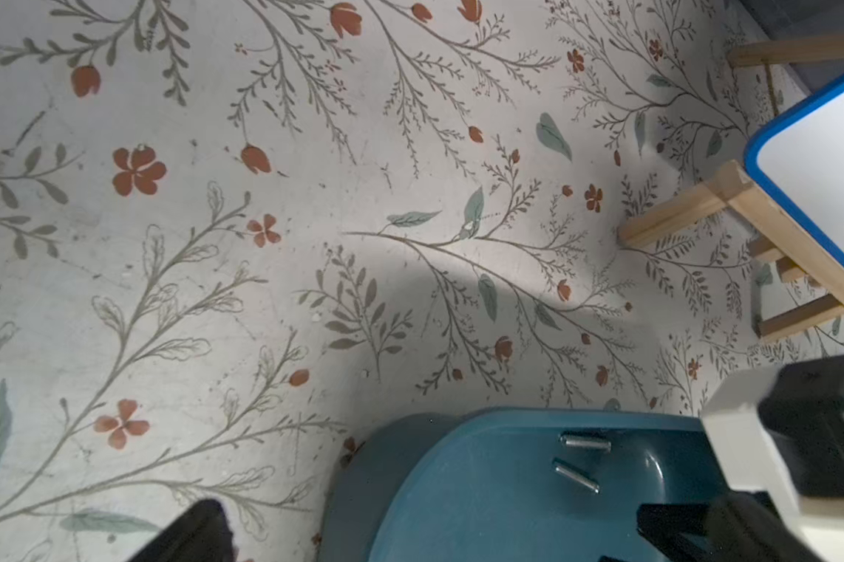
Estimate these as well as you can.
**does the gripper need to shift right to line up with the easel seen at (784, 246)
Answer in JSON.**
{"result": true}

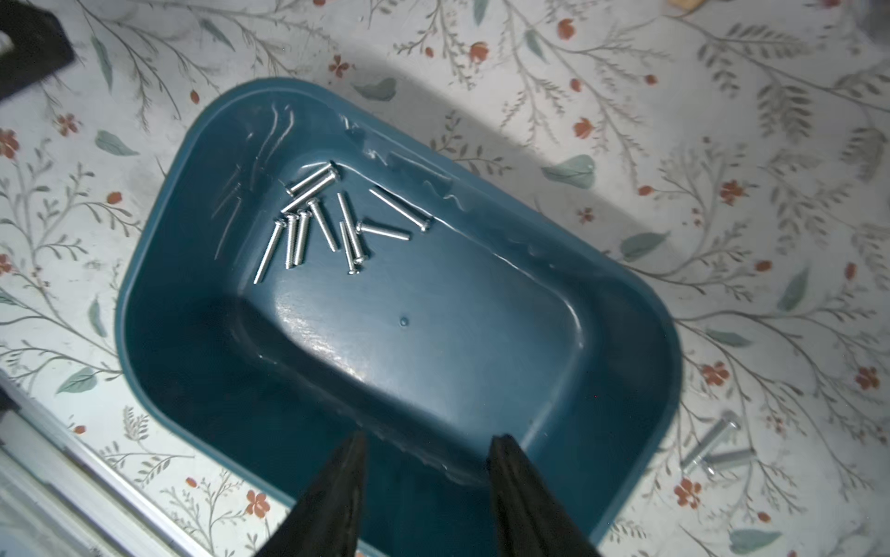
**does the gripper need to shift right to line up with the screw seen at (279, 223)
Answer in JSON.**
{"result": false}

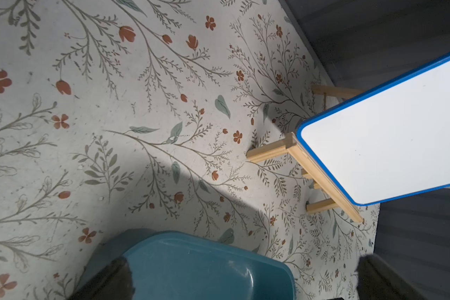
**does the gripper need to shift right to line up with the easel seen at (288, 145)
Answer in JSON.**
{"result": true}

